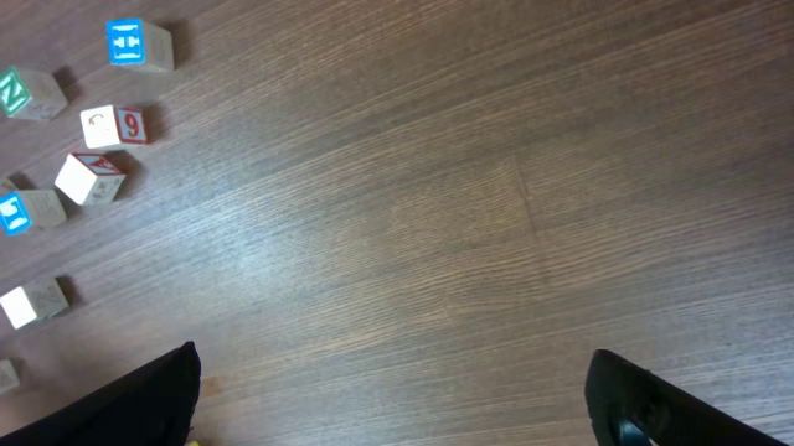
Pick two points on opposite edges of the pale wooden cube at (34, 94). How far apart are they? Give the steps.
True size: about 3.8 cm
Opposite edges: (34, 71), (34, 119)
Size in the image = 119 - 71 = 48 px
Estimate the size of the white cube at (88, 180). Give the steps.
True size: about 4.3 cm
Opposite edges: (77, 203), (101, 156)
Size in the image = sqrt((101 - 77)^2 + (203 - 156)^2) = 53 px
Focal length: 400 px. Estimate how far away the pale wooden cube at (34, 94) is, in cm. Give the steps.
Depth = focal length * true size / size in the image = 400 * 3.8 / 48 = 31.7 cm
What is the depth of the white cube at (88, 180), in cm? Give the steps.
Depth = focal length * true size / size in the image = 400 * 4.3 / 53 = 32.5 cm
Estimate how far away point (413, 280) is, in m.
0.301
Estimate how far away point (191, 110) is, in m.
0.317
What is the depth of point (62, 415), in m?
0.063
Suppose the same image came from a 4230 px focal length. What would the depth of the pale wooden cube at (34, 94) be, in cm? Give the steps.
Depth = focal length * true size / size in the image = 4230 * 3.8 / 48 = 334.9 cm
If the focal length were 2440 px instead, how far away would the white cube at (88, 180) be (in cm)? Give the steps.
Depth = focal length * true size / size in the image = 2440 * 4.3 / 53 = 198.0 cm
